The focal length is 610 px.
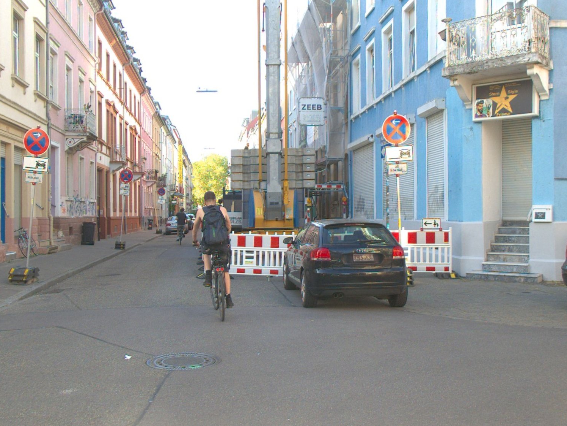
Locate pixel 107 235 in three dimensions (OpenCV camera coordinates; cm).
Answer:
(-1017, 123, 3491)

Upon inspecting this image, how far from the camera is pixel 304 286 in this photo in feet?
34.5

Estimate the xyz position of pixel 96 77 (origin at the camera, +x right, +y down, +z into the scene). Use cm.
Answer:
(-992, -684, 3206)

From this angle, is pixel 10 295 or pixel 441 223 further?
pixel 441 223

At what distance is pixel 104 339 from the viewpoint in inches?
301

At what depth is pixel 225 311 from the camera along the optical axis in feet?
30.0

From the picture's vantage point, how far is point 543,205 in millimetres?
13097

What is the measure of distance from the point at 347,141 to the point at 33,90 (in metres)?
12.7

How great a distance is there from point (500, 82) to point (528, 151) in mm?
1943

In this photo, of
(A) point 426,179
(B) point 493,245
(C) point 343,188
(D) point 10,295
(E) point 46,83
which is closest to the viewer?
(D) point 10,295

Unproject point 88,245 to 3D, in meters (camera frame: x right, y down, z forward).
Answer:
(-8.85, 1.41, 27.47)

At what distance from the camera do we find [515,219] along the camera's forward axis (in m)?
14.6

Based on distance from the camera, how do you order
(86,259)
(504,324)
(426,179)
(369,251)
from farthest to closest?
(86,259) → (426,179) → (369,251) → (504,324)

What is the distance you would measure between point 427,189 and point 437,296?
18.3ft

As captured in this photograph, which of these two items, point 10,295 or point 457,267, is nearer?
point 10,295

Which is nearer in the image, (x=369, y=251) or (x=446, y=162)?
(x=369, y=251)

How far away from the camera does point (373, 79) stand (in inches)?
899

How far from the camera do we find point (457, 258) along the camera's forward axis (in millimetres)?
14455

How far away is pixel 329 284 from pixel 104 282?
698 cm

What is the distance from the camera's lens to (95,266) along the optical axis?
63.2 ft

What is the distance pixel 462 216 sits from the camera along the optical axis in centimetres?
1441

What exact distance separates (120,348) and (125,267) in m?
11.7

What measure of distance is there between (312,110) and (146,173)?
34.3m
